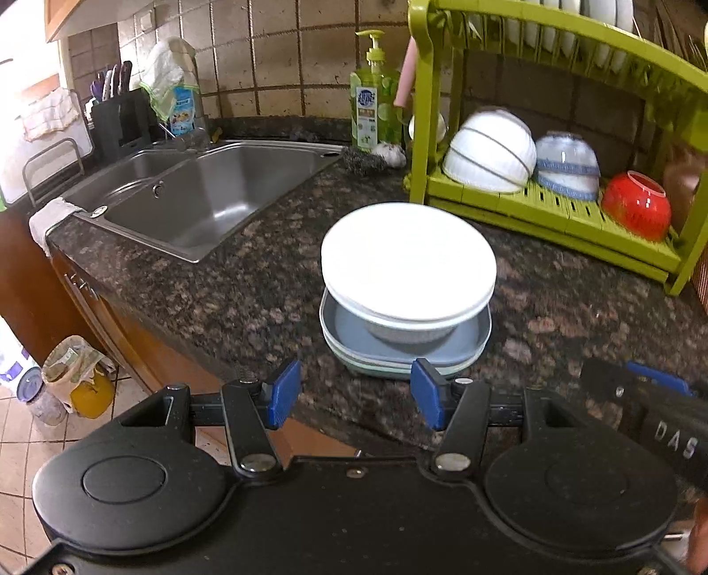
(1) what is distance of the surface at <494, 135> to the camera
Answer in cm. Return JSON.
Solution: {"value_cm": 36.4}
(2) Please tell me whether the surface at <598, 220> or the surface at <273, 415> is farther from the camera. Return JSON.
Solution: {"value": "surface at <598, 220>"}
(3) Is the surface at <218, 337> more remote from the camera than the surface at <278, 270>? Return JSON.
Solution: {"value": false}
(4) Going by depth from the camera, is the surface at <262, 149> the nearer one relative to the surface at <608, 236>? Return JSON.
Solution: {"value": false}
